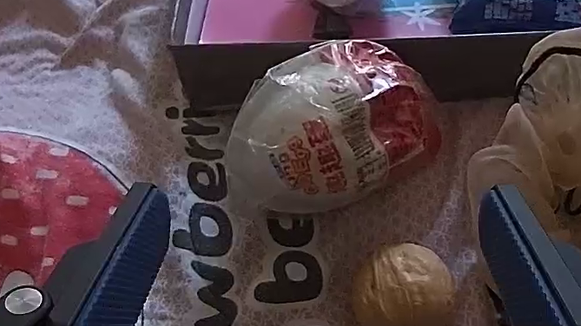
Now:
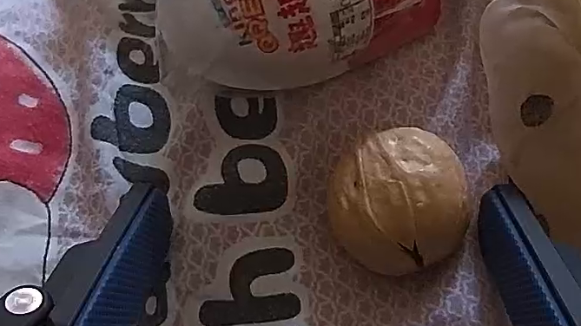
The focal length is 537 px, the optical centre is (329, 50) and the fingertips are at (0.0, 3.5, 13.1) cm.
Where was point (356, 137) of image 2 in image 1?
[373, 249]
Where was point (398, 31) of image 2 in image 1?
[407, 167]
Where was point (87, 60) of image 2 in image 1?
[163, 182]
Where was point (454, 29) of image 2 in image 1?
[451, 159]
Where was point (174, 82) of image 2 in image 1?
[235, 203]
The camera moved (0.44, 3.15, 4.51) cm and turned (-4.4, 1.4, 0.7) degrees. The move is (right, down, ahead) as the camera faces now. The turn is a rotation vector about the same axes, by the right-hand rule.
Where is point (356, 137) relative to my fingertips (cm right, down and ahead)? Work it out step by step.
Match in image 1: (373, 249)
Lens distortion: too large to triangulate
Depth ≈ 13.8 cm
Right of the camera = (x - centre x) × depth / focal length = (356 - 329) × 13.8 / 537 = 0.7 cm
Down from the camera = (y - centre y) × depth / focal length = (137 - 50) × 13.8 / 537 = 2.2 cm
Offset = (right, down, depth) - fingertips = (0.7, 2.2, 13.8) - (0.0, 3.5, 13.1) = (0.7, -1.3, 0.7) cm
Between the fingers? maybe
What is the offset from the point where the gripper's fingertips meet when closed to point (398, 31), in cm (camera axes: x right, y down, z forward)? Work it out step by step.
Match in image 1: (407, 167)
Lens distortion: small
Without the rotation = (407, 167) rotated by (4.4, -1.4, -0.7) degrees = (394, 123)
Shift in y = 123 - 31 = 92 px
Pixels from centre = 123 - 50 = 73 px
Depth = (focal length × move down - pixels from centre × move ahead) / shift = (537 × 3.15 - 73 × 4.51) / 92 = (1691.55 - 329.23) / 92 = 1362.32 / 92 = 14.8 cm
Right of the camera = (x - centre x) × depth / focal length = (398 - 329) × 14.8 / 537 = 1.9 cm
Down from the camera = (y - centre y) × depth / focal length = (31 - 50) × 14.8 / 537 = -0.5 cm
Offset = (right, down, depth) - fingertips = (1.9, -0.5, 14.8) - (0.0, 3.5, 13.1) = (1.9, -4.0, 1.7) cm
Between the fingers? no
